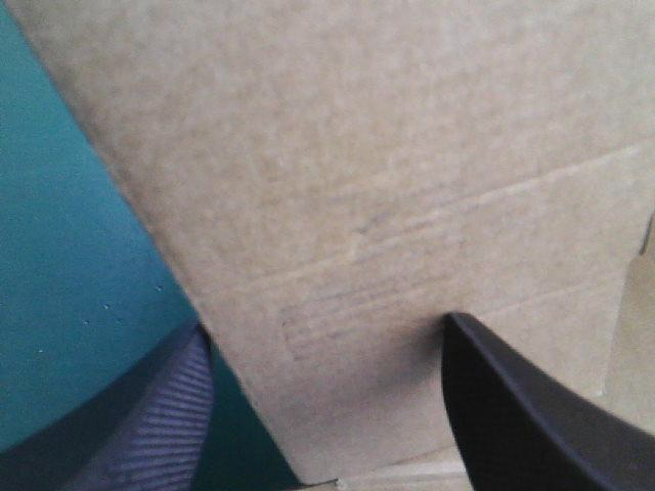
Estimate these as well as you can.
how much farther point (381, 372) is than point (292, 92): 5 centimetres
sensor-to-point (538, 24) distance: 8 centimetres
point (257, 62) distance to camera: 7 centimetres
depth reading for point (634, 445): 7 centimetres
point (126, 409) depth from viewpoint: 8 centimetres
